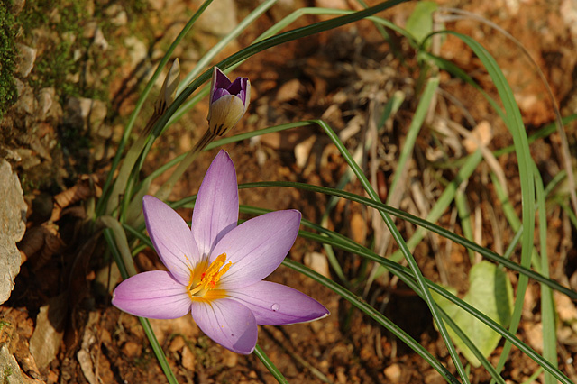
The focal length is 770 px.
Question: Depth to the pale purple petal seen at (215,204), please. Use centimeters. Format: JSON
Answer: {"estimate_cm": 22.7}

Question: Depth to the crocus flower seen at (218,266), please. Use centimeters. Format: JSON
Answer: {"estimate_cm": 22.2}

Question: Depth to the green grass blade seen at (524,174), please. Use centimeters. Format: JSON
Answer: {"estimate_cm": 25.7}

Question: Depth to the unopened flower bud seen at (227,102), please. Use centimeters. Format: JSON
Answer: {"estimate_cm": 21.3}

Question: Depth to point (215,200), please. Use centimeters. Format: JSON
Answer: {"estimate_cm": 22.6}

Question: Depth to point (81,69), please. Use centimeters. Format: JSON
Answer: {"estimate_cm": 30.5}

